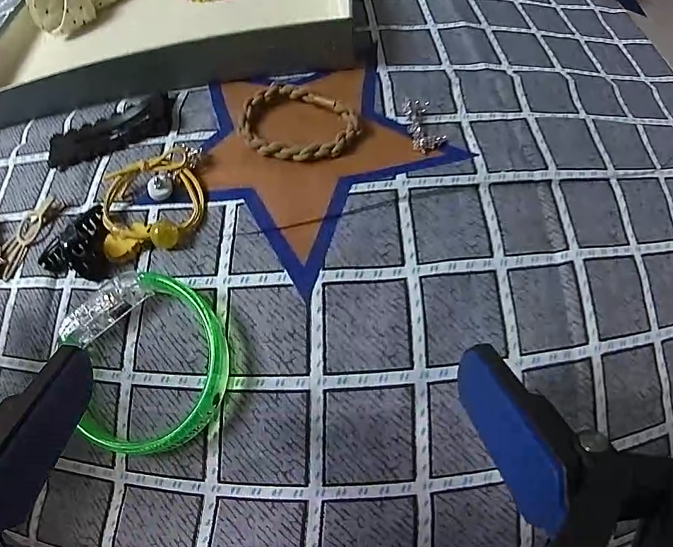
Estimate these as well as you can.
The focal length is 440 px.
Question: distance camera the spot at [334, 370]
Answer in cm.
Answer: 16.5

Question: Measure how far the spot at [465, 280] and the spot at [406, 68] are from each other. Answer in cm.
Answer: 13.4

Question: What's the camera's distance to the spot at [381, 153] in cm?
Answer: 20.6

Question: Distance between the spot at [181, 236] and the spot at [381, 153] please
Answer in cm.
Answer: 10.4

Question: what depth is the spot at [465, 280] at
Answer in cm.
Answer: 17.7

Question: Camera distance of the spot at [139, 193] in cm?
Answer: 20.3

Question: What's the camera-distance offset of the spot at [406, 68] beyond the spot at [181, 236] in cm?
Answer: 4.0

